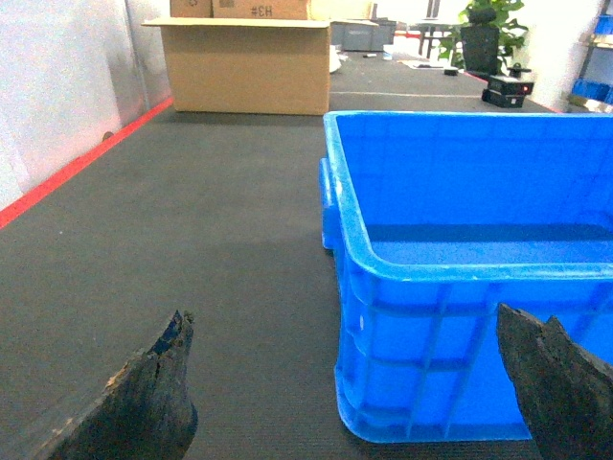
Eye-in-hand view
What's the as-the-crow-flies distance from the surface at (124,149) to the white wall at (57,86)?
about 16.5 centimetres
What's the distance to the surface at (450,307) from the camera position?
about 21.6 centimetres
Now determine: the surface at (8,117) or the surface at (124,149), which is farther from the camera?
the surface at (124,149)
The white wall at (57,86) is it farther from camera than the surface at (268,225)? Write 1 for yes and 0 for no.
1
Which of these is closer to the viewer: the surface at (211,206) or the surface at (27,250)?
the surface at (27,250)
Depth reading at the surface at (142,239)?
about 53.6 centimetres
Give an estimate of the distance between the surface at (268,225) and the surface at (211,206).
about 11.9 centimetres
